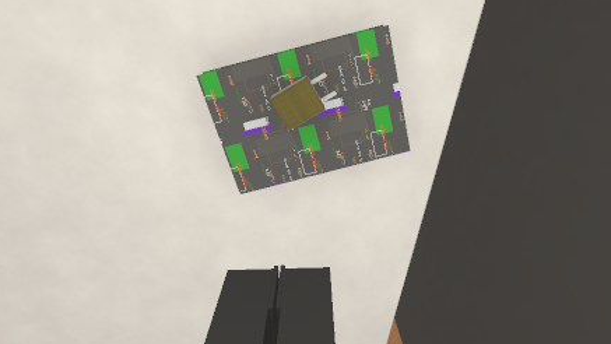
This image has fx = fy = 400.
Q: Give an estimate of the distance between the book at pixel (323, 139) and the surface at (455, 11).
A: 18.0 cm.
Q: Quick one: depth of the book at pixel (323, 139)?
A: 40.1 cm.
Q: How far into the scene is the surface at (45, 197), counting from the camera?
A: 44.9 cm.
